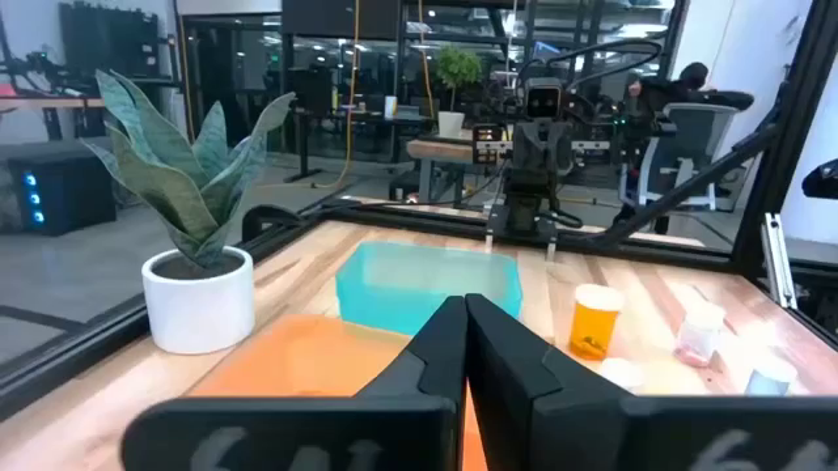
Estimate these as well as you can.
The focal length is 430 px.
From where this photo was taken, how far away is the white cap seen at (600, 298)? 16.4 inches, roughly.
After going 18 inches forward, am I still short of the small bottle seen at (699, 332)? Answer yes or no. no
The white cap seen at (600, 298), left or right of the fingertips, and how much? 6.4 inches to the right, roughly.
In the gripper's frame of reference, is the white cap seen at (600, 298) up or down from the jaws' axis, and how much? Move the gripper 5.6 inches down.
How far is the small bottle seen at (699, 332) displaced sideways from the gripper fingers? I'd say 10.5 inches to the right.
